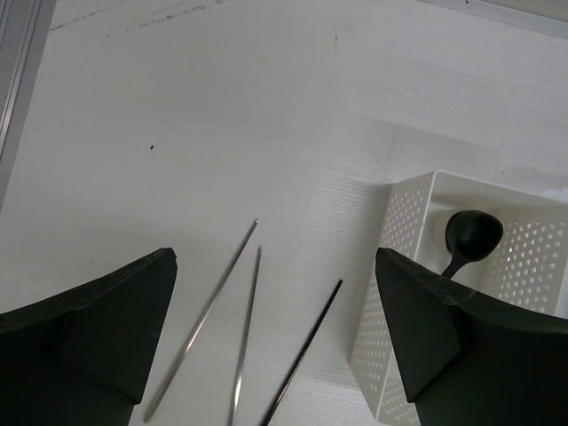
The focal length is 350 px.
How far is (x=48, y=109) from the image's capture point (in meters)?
0.357

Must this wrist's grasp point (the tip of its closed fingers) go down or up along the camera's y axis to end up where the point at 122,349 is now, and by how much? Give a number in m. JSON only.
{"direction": "down", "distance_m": 0.022}

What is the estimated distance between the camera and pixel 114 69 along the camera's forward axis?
14.14 inches

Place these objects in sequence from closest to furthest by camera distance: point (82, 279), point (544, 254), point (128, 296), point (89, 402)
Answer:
point (89, 402) → point (128, 296) → point (544, 254) → point (82, 279)

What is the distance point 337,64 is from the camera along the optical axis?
364mm

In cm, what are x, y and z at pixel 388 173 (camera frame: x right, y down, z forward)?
(10.7, -4.7, 36.4)

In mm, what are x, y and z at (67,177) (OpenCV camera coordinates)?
(-227, -42, 356)

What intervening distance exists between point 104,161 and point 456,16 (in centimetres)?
40.4

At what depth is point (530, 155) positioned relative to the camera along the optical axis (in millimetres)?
368

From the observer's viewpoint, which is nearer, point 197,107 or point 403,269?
point 403,269

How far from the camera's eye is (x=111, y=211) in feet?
1.170

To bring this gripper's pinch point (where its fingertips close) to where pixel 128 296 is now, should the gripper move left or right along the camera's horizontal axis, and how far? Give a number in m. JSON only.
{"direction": "left", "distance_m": 0.042}

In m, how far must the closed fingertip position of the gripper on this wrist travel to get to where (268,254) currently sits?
0.212

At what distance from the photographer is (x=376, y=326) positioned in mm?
307

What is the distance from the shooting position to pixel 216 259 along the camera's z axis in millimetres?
358

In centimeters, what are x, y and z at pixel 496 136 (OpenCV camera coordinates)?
(22.4, -8.7, 36.7)

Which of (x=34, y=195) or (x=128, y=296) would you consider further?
(x=34, y=195)

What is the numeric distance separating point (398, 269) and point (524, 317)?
0.047m

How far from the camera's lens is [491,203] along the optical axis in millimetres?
317

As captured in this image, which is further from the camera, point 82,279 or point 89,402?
point 82,279

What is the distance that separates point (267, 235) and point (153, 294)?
0.237 m

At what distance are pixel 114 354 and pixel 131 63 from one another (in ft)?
1.145

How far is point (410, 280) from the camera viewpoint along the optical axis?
0.346 ft

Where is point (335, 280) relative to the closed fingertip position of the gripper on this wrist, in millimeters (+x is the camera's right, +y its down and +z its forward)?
(57, 49, 212)

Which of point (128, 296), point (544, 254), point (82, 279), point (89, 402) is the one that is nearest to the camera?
point (89, 402)

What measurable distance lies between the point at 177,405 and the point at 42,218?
9.35 inches

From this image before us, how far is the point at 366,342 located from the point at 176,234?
8.48 inches
